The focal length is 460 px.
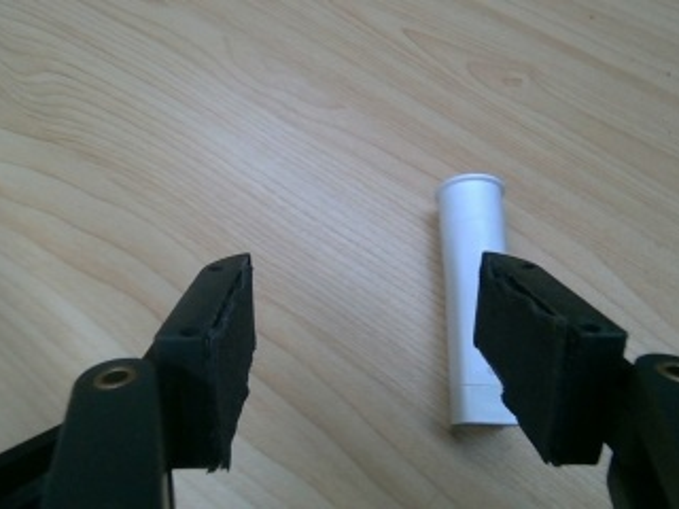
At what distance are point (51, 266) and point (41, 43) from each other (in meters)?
0.132

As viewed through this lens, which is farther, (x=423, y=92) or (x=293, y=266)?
(x=423, y=92)

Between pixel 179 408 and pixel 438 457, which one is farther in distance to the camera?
pixel 438 457

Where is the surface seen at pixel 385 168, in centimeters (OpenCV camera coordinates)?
(2.0, -3.8, 20.5)

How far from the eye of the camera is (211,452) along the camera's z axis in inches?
2.82

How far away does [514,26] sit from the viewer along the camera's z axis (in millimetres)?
243

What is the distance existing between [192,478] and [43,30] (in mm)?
239

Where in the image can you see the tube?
[474, 287]

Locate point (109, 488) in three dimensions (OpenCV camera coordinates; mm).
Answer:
(-24, 25, 48)

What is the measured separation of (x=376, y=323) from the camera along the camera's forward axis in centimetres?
17.6

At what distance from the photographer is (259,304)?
0.179 meters

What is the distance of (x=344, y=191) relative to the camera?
0.656ft

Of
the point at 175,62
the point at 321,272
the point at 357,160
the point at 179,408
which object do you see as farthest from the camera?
the point at 175,62

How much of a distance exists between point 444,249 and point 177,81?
155 mm

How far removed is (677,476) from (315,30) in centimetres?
24.0

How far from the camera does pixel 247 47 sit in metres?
0.235

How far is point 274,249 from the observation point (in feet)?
0.619

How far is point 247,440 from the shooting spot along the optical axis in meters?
0.158
